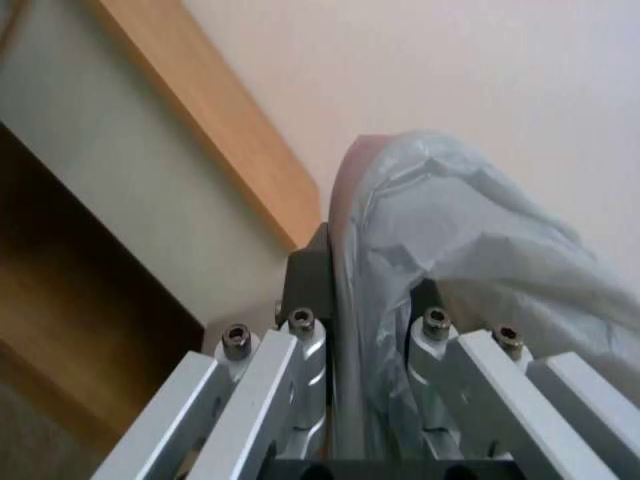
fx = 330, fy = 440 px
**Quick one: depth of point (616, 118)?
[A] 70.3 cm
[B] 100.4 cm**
A

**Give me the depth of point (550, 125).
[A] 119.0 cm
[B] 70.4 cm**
B

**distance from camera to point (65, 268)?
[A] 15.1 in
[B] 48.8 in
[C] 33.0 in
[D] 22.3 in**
D

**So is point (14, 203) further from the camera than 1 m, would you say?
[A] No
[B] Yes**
A

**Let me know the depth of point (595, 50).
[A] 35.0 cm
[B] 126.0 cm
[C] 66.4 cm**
C

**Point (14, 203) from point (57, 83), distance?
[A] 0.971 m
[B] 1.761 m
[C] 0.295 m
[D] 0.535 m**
C

